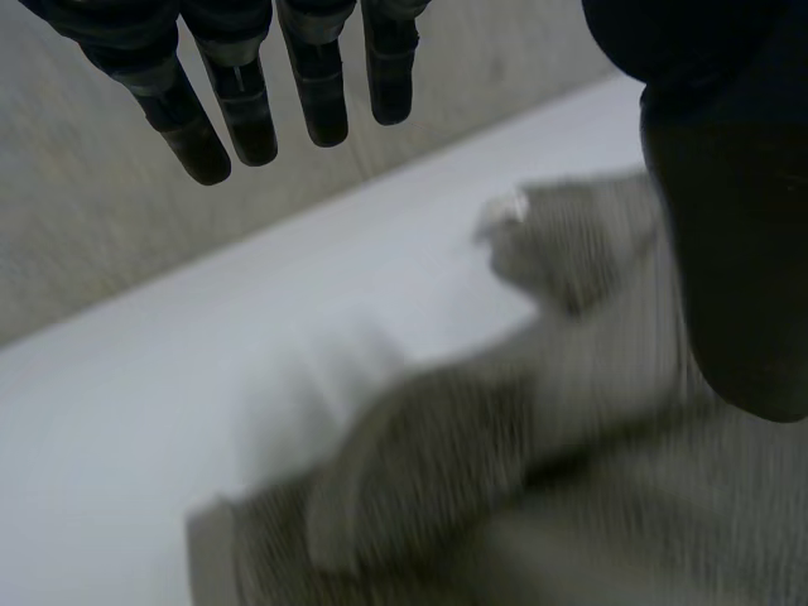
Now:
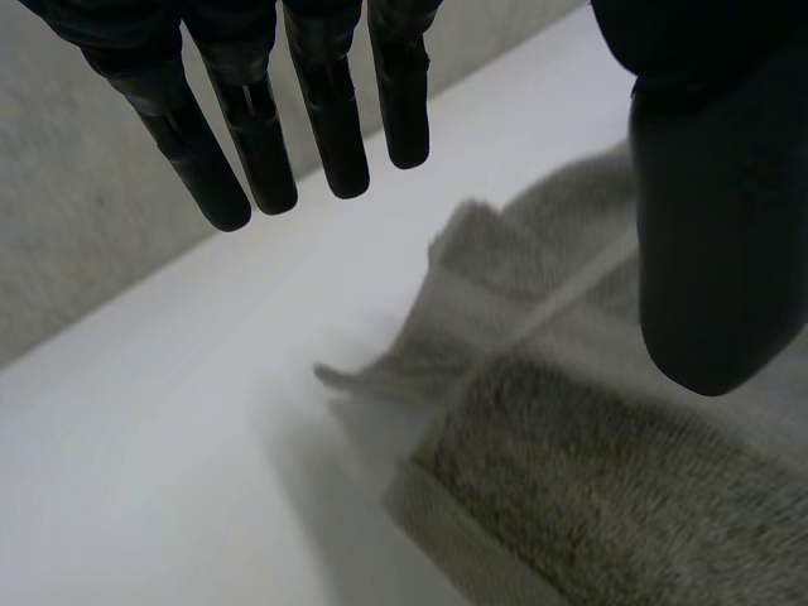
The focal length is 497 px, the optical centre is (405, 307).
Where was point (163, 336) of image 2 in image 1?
[218, 322]
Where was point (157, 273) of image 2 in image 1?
[219, 253]
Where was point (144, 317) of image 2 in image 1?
[201, 297]
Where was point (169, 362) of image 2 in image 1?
[221, 352]
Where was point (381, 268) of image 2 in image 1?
[463, 290]
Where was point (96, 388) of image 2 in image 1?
[142, 364]
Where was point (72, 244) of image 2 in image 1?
[142, 211]
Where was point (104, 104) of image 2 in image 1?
[198, 75]
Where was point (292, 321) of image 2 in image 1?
[358, 331]
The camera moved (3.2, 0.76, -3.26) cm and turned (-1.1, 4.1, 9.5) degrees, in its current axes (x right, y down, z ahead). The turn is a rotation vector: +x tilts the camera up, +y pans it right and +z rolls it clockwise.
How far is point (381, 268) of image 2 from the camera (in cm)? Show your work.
Match in image 1: (463, 290)
Lens distortion: small
Without the rotation = (463, 290) rotated by (1.1, -4.1, -9.5) degrees = (423, 274)
Disparity in x = 423 - 381 = 42 px
Pixels from centre = 423 - 405 = 18 px
Depth = (focal length * move right - pixels from centre * move ahead) / disparity = (497 * 3.2 - 18 * (-3.26)) / 42 = (1590.4 - (-58.68)) / 42 = 1649.08 / 42 = 39.3 cm
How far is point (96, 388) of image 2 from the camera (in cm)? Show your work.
Match in image 1: (142, 364)
Lens distortion: small
Without the rotation = (142, 364) rotated by (1.1, -4.1, -9.5) degrees = (109, 404)
Disparity in y = 404 - 388 = 16 px
Pixels from centre = 404 - 307 = 97 px
Depth = (focal length * move down - pixels from centre * move ahead) / disparity = (497 * 0.76 - 97 * (-3.26)) / 16 = (377.72 - (-316.22)) / 16 = 693.94 / 16 = 43.4 cm
